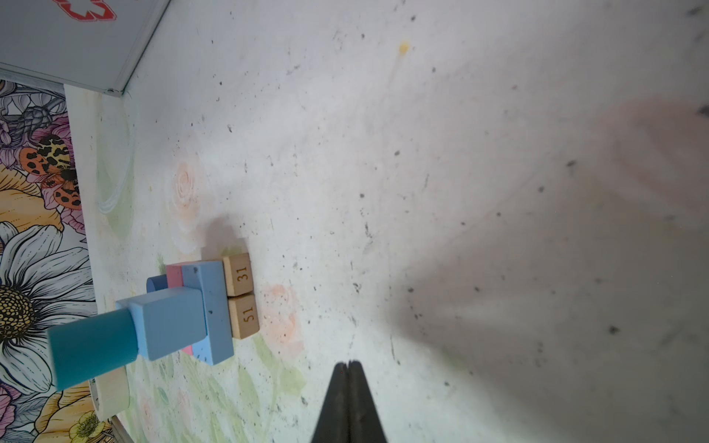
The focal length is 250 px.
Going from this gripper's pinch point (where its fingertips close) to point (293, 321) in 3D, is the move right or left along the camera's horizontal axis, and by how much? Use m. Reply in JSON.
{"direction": "left", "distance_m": 0.032}

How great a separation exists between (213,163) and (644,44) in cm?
21.5

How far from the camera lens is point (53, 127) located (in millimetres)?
541

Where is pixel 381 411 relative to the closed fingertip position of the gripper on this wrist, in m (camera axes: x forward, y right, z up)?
(0.023, 0.017, -0.028)

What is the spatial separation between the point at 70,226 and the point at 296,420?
713 mm

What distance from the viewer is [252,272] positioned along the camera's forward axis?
0.17 metres

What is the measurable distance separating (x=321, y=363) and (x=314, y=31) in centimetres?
16.0

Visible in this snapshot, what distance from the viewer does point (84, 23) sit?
20.7 centimetres

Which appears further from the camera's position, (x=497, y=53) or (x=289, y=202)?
(x=289, y=202)

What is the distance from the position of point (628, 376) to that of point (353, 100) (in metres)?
0.12

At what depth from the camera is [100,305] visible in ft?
1.72

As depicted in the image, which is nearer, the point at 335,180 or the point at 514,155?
the point at 514,155

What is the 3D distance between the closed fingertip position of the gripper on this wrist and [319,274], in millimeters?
51

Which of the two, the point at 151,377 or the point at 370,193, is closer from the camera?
the point at 370,193

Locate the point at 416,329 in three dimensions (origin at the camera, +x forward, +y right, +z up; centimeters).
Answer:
(10.3, 2.9, -3.7)

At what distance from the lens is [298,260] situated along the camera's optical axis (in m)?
0.14

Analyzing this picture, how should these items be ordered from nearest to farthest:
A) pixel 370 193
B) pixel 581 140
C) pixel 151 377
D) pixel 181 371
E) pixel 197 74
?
pixel 581 140 → pixel 370 193 → pixel 197 74 → pixel 181 371 → pixel 151 377

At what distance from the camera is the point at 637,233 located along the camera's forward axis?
0.211ft

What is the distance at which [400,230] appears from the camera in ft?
0.34

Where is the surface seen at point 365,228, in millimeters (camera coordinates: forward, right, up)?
(113, 8, 2)

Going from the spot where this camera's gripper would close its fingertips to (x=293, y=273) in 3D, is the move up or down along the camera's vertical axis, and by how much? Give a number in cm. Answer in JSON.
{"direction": "up", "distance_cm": 2.9}

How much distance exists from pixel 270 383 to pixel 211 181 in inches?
5.72

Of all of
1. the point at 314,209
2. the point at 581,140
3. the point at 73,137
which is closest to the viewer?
the point at 581,140

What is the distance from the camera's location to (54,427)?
0.51 m

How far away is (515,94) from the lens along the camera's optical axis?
7.6cm

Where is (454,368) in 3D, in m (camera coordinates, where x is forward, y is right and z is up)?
(0.096, 0.041, -0.048)

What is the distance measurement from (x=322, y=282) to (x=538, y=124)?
10.7cm
